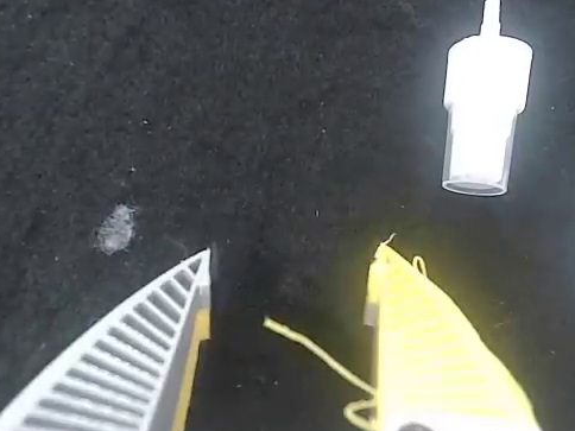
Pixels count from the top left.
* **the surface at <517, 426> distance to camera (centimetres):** 7.9
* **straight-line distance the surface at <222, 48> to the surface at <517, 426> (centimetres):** 11.8
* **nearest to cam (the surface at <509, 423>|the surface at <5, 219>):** surface at <509, 423>
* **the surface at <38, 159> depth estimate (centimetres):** 13.7
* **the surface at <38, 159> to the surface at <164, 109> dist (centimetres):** 3.5
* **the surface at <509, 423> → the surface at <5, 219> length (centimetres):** 11.9
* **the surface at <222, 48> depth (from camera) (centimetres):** 15.1
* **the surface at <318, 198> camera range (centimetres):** 15.1
